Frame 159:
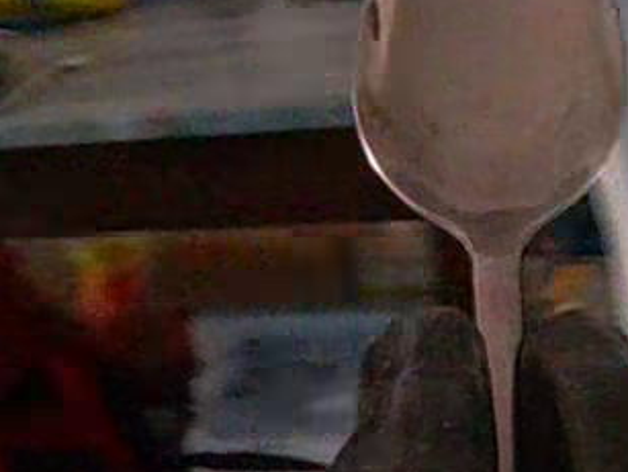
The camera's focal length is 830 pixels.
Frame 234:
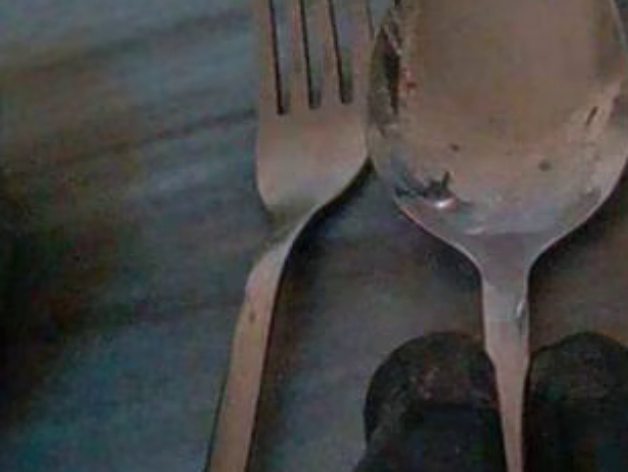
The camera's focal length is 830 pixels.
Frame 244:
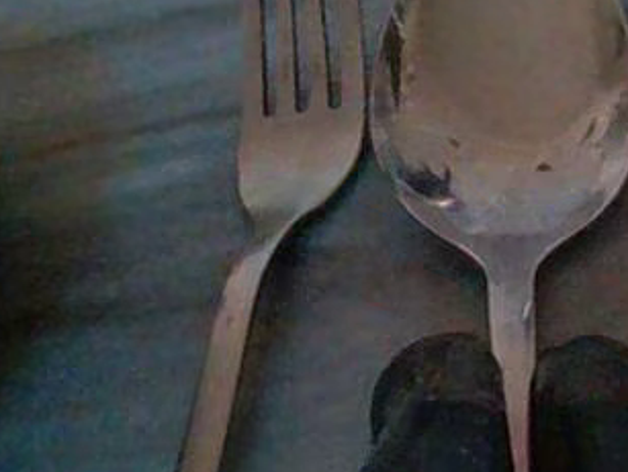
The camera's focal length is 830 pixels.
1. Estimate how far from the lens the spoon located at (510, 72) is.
12.5 centimetres
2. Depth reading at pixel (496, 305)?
11.2 centimetres
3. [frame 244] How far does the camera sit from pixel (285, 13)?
15.6 centimetres
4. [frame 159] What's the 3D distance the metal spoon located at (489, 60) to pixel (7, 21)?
89.4 centimetres
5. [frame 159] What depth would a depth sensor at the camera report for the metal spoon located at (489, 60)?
11.8 centimetres
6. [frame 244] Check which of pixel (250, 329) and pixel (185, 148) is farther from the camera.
Pixel (185, 148)
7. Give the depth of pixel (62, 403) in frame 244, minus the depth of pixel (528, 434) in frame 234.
2.5 centimetres
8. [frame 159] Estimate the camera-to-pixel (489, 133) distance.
11.8 centimetres
